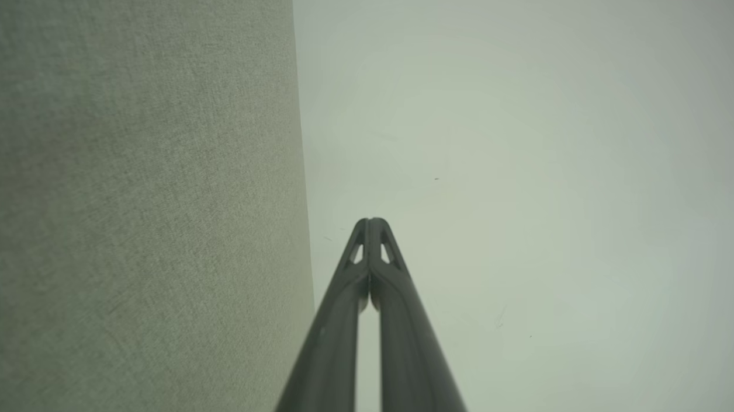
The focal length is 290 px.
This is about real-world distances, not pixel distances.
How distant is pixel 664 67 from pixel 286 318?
698mm

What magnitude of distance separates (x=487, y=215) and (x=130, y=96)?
2.058 feet

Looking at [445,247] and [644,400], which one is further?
[644,400]

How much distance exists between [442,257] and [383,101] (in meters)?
0.393

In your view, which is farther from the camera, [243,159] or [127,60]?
[243,159]

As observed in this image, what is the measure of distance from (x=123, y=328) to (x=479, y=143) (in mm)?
570

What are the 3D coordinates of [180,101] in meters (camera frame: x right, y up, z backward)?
(-0.094, 0.052, -0.139)

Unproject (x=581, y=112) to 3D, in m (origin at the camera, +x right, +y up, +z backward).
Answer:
(0.383, 0.166, -0.493)

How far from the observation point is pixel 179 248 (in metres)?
0.155

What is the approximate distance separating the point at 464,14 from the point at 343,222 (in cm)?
48.0

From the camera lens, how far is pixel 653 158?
0.506 metres

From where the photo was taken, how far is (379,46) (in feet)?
1.603

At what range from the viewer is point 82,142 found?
0.321 feet

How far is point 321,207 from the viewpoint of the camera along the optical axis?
67.7 centimetres

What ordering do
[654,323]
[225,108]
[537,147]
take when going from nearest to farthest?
[225,108] < [537,147] < [654,323]

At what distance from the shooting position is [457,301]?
747mm

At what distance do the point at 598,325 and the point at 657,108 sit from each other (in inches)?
20.69

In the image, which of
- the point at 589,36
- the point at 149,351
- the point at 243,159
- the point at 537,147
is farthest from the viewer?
the point at 537,147

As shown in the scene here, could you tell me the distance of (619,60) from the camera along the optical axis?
44.2 centimetres

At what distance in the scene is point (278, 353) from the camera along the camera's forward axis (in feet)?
1.114

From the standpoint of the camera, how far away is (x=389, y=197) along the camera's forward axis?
2.101 ft

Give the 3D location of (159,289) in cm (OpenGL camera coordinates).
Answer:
(-10.8, -4.3, -14.5)

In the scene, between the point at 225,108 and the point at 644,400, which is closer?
the point at 225,108
